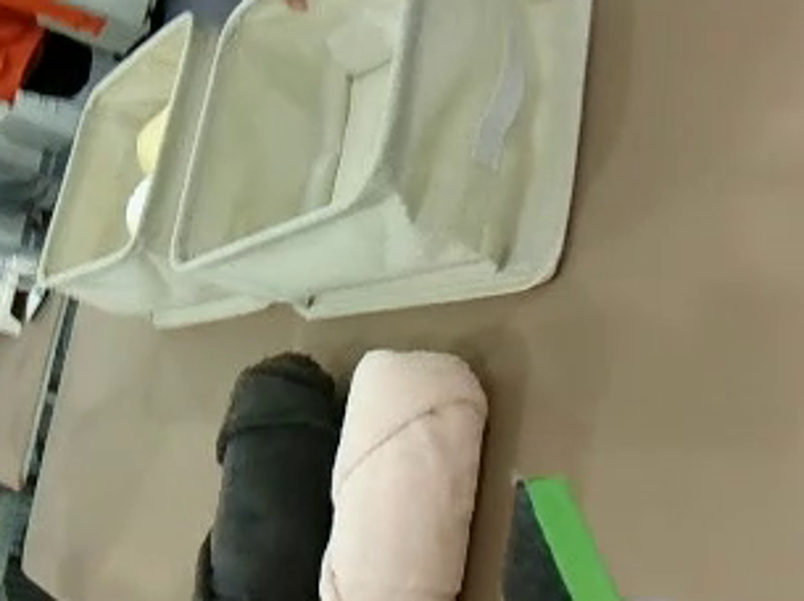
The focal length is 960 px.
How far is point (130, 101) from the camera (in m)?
0.973
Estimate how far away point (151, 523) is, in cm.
87.6
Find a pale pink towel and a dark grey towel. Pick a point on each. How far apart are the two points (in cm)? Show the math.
Pale pink towel: at (404, 481), depth ≈ 48.0 cm
Dark grey towel: at (257, 565), depth ≈ 58.1 cm
Offset across the image ≈ 11.0 cm
Depth offset = 58.1 − 48.0 = 10.1 cm
Distance = √(offset across the image² + depth offset²) = √(11.0² + 10.1²) = 14.9 cm
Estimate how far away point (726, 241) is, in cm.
41.2
